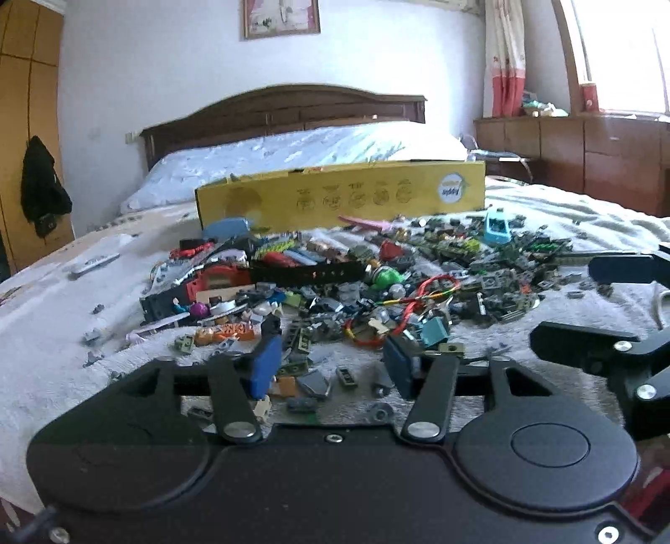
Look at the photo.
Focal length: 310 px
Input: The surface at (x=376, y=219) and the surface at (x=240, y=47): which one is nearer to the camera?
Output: The surface at (x=376, y=219)
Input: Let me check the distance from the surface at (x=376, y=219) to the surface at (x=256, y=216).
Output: Roughly 19.1 cm
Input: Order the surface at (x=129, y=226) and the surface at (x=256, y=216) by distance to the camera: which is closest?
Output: The surface at (x=256, y=216)
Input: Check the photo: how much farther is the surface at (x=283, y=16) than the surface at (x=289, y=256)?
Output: Roughly 146.2 cm
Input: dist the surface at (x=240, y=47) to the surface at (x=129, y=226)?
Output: Roughly 169.4 cm
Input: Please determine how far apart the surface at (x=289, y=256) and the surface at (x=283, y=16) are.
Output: Roughly 238.1 cm
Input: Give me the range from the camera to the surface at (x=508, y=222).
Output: Roughly 41.9 cm
